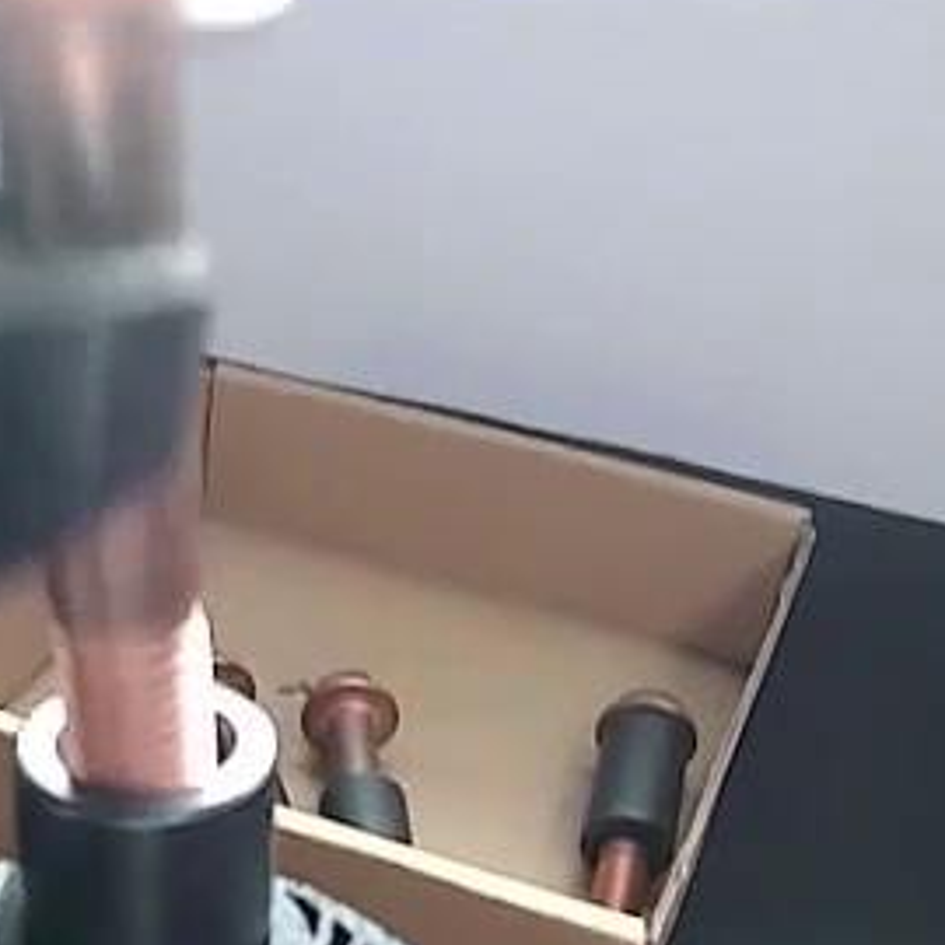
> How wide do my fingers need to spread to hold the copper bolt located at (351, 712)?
20 millimeters
